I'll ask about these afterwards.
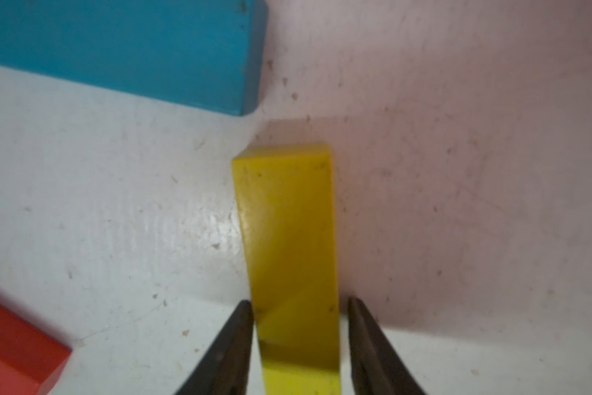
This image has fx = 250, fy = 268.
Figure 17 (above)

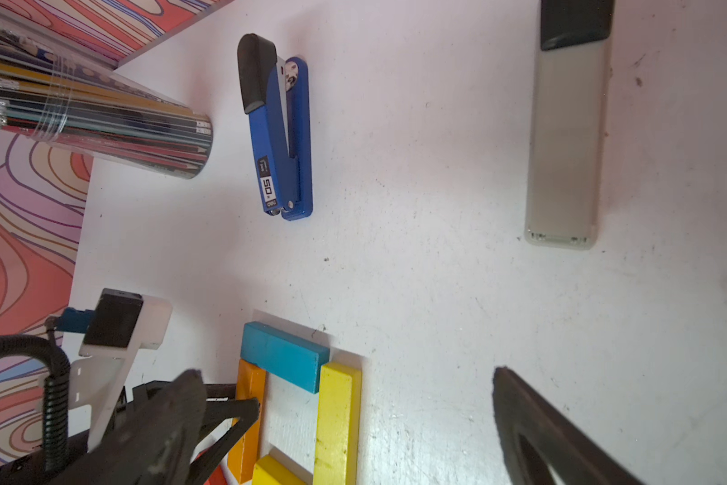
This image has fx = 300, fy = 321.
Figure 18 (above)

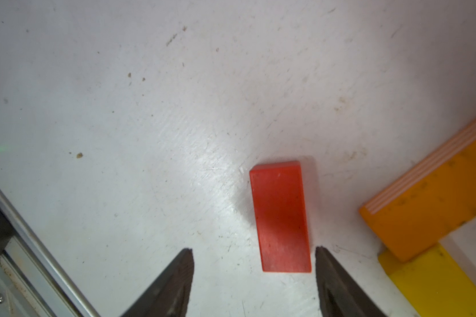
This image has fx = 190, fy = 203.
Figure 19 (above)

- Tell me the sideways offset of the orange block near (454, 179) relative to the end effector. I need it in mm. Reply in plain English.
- Taken left-right from the claw, the orange block near (454, 179) is located 93 mm right.
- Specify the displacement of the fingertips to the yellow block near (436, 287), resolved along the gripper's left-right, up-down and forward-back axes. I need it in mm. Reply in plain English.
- The gripper-frame move from the fingertips to the yellow block near (436, 287) is 91 mm right, 15 mm down and 3 mm back.
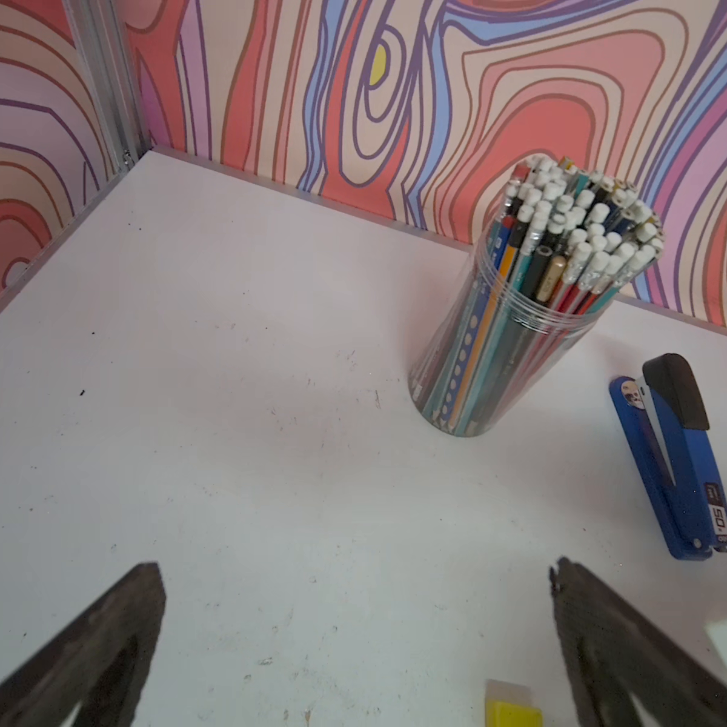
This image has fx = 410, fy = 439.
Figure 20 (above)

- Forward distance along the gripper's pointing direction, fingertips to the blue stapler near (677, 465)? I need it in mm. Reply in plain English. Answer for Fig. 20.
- Along the tool axis, the blue stapler near (677, 465) sits beyond the tool tip by 187 mm.
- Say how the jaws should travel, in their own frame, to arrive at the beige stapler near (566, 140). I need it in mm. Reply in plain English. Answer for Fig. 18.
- The end effector reaches the beige stapler near (566, 140) with its fingertips after moving 102 mm right, 51 mm up and 85 mm forward.
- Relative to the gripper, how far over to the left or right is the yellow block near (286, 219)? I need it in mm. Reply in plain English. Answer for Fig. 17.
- With respect to the gripper tips, the lateral displacement of the yellow block near (286, 219) is 6 mm left.
